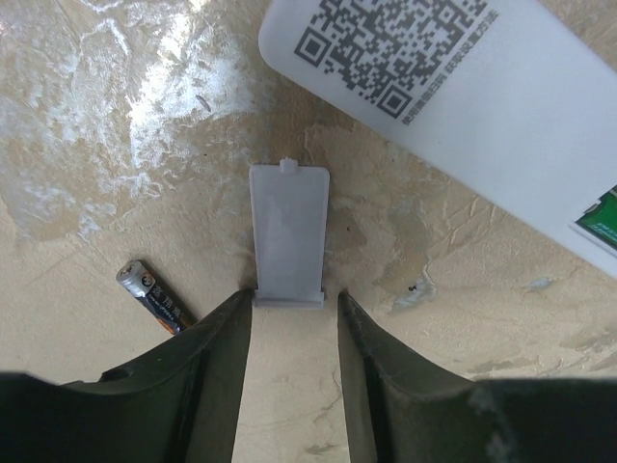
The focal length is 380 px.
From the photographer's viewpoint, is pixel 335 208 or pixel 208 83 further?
pixel 335 208

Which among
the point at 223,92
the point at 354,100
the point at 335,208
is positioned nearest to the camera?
the point at 354,100

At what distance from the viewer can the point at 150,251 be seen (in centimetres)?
13.4

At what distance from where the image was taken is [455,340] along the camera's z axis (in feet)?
0.549

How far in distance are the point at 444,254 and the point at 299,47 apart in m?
0.090

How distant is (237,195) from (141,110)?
3.5 cm

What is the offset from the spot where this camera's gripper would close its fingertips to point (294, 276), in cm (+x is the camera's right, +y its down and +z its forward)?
(0.1, -0.9, -0.9)

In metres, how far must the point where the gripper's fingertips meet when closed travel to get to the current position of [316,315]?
0.015

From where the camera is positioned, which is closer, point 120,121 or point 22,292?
point 120,121

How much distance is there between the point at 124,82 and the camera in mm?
95

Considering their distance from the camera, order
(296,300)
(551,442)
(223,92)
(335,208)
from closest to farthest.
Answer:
(551,442), (223,92), (335,208), (296,300)

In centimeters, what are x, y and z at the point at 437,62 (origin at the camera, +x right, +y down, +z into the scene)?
(2.3, -3.3, 7.1)

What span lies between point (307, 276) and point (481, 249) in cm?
6.3

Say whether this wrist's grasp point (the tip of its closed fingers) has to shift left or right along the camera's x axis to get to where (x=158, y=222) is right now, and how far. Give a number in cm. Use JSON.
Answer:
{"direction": "left", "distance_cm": 4.4}

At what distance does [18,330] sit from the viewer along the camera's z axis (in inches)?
6.55

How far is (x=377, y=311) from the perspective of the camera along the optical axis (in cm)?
15.4

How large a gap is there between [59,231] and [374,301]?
11.7 cm

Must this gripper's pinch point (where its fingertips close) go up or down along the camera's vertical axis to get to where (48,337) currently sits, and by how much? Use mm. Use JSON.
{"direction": "down", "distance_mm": 22}

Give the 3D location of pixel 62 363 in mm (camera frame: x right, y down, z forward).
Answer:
(-125, 64, 184)

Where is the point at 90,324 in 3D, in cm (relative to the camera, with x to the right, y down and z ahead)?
(-9.8, 3.9, 16.3)

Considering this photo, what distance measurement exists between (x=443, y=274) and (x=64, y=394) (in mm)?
125

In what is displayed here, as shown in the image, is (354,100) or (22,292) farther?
(22,292)

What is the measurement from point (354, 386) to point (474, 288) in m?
0.079

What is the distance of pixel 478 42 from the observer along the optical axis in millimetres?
69

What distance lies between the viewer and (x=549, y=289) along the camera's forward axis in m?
0.145

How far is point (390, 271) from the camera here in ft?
0.456

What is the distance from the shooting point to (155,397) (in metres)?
0.054
